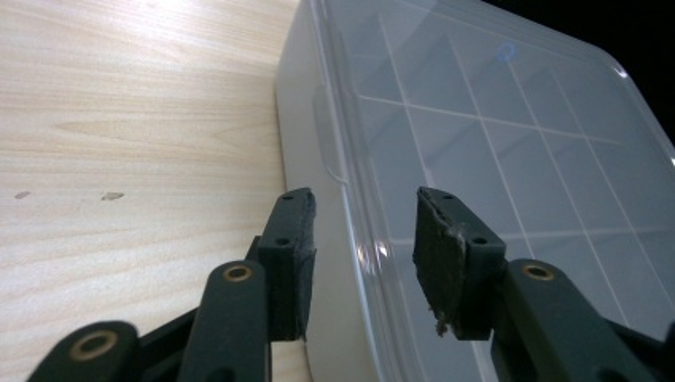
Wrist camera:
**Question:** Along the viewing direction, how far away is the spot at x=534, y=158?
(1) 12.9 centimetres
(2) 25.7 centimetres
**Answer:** 2

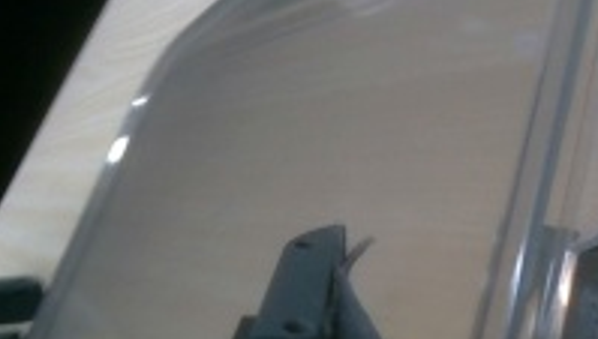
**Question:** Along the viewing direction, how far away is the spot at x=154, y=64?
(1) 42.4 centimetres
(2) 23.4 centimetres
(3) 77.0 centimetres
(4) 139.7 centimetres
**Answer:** 1

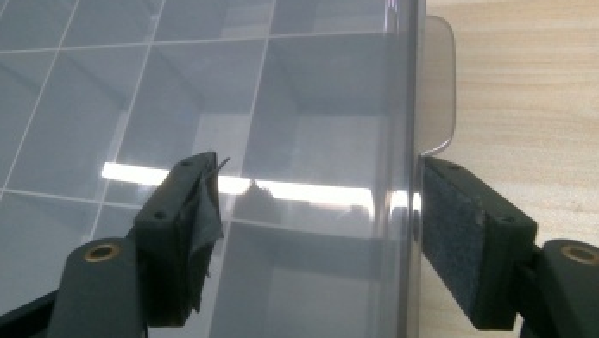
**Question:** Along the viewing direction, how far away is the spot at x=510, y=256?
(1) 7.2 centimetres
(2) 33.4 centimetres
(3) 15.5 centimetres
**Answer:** 1

